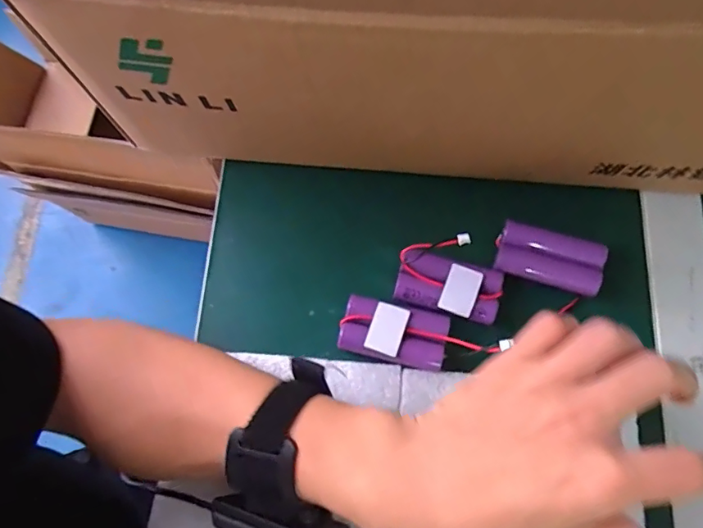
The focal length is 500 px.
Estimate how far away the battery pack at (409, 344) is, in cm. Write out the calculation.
Edges: (339, 323), (444, 346)
Actual size ≈ 6.8 cm
Apparent size = sqrt((444 - 339)^2 + (346 - 323)^2) = 107 px
Distance = focal length * actual size / apparent size = 500 * 6.8 / 107 = 31.8 cm
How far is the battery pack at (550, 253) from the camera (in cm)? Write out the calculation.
Edges: (496, 243), (603, 273)
Actual size ≈ 7.3 cm
Apparent size = sqrt((603 - 496)^2 + (273 - 243)^2) = 111 px
Distance = focal length * actual size / apparent size = 500 * 7.3 / 111 = 32.9 cm
